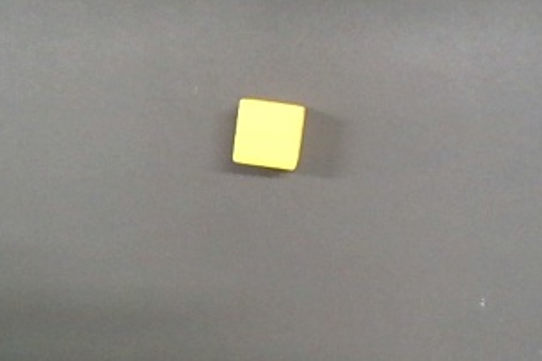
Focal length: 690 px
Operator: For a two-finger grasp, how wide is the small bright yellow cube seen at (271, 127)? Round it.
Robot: I'd estimate 5 cm.
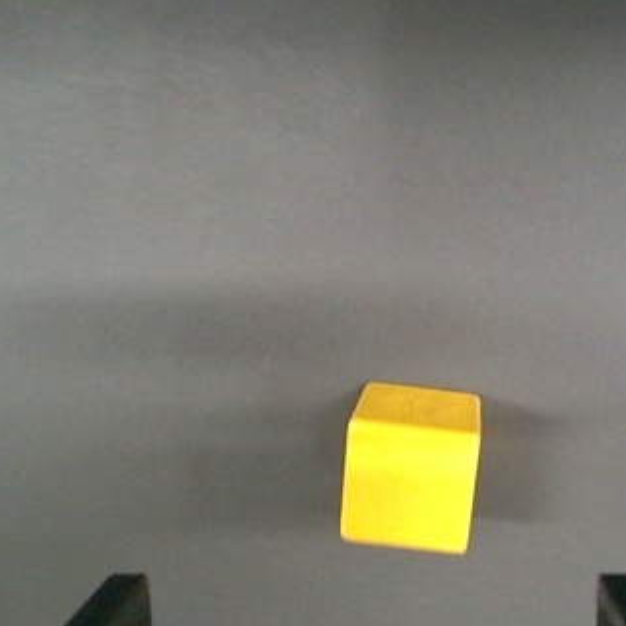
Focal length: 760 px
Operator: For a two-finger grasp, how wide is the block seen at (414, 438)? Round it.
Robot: I'd estimate 5 cm.
